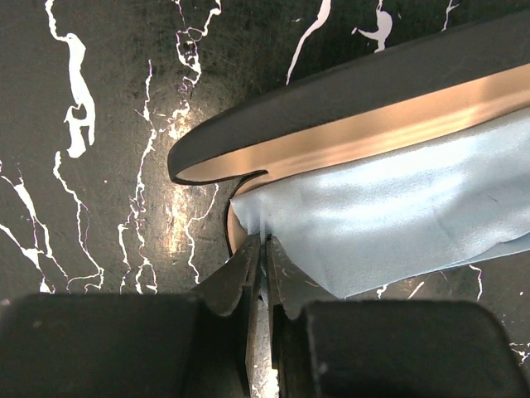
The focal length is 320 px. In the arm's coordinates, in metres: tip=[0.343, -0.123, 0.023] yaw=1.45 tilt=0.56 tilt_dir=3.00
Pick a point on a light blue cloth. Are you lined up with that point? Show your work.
Light blue cloth: at (440, 203)
Spot straight below the gripper: (262, 243)
Error right in the picture ~ 0.080 m
Error up in the picture ~ 0.021 m
Picture right, in the arm's axes = (cos(yaw), sin(yaw)) = (cos(1.45), sin(1.45)) = (0.121, 0.993)
Picture up, in the arm's axes = (-sin(yaw), cos(yaw)) = (-0.993, 0.121)
Move = error right * picture right + error up * picture up = 0.080 * (0.121, 0.993) + 0.021 * (-0.993, 0.121) = (-0.011, 0.082) m
New position = tip + move = (0.343, -0.123) + (-0.011, 0.082) = (0.332, -0.041) m
Distance to move = sqrt((-0.011)**2 + 0.082**2) = 0.083 m
Lined up (within 0.02 m)? 0.083 >= 0.02, so no
